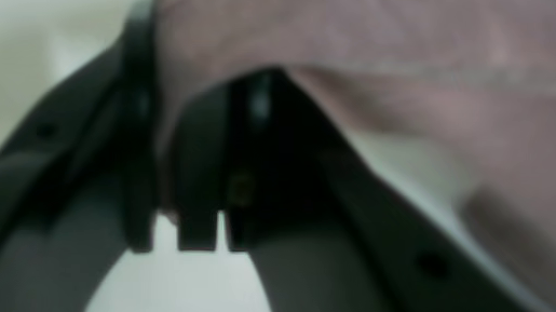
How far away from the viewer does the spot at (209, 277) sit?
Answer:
218 mm.
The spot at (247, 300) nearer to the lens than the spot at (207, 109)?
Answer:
No.
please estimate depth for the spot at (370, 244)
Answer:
71 mm.
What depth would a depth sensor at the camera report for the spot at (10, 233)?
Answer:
64 mm.
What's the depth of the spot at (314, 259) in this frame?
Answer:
83 mm.
